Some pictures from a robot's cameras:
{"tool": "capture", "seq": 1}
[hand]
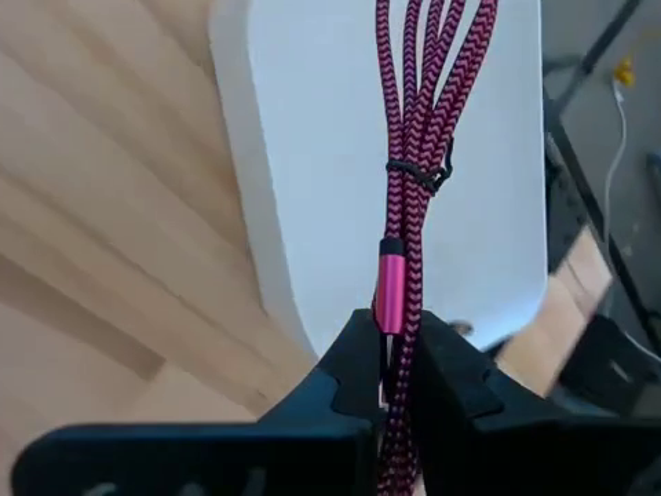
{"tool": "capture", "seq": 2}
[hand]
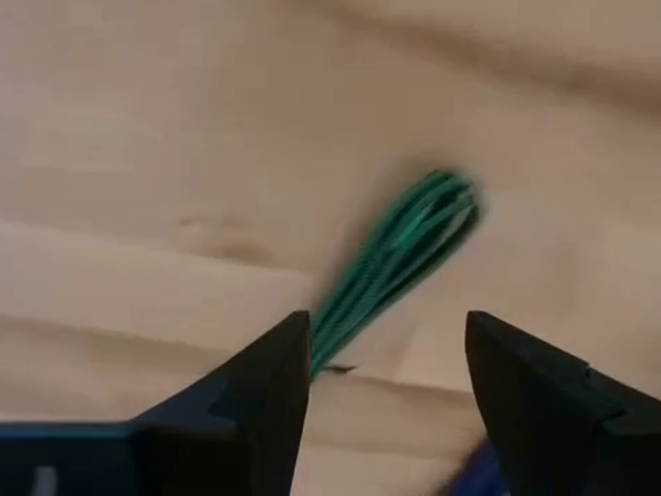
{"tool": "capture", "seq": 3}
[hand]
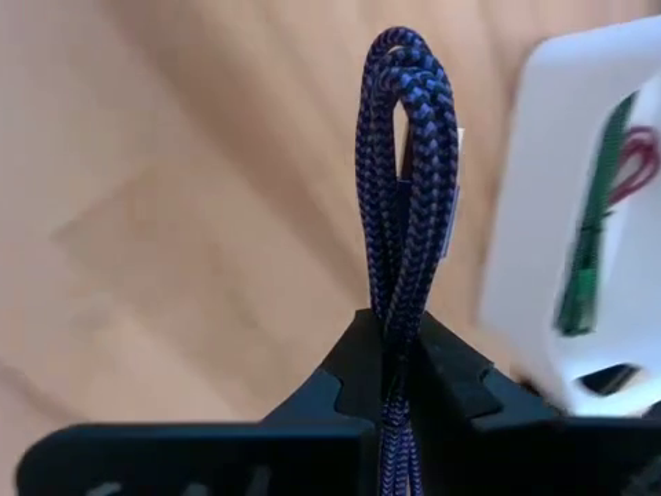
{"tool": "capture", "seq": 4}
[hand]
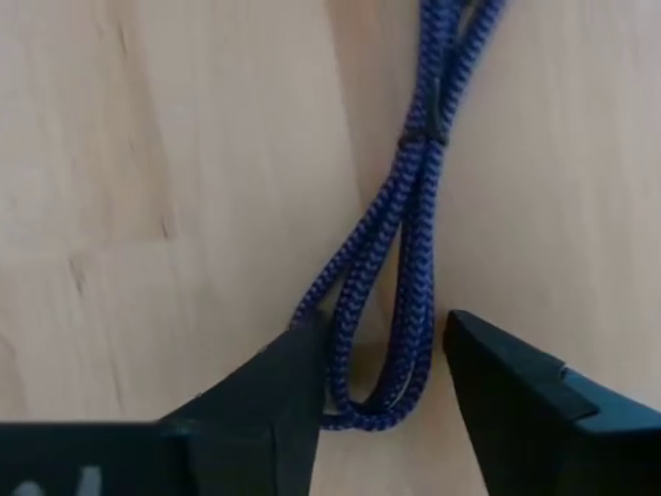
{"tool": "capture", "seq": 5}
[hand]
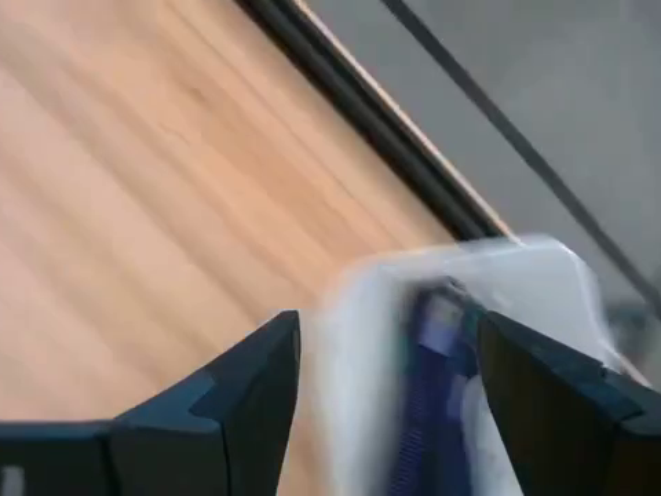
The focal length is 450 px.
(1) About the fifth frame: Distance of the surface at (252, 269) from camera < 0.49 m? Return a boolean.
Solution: True
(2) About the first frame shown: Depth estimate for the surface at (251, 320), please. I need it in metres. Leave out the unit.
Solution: 0.249
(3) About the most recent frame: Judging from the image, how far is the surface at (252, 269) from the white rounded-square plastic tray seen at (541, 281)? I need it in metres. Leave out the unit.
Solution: 0.160
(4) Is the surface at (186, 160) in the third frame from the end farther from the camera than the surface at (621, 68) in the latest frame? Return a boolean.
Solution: False
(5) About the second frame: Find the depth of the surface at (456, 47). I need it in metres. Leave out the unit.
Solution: 0.143
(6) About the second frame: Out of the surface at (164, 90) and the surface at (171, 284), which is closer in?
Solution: surface at (164, 90)
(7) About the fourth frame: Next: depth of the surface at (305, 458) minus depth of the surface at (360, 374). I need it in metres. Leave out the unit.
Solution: -0.025
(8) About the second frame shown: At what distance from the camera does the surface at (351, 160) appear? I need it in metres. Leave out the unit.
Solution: 0.158
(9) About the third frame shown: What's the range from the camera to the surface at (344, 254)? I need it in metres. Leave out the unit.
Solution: 0.228
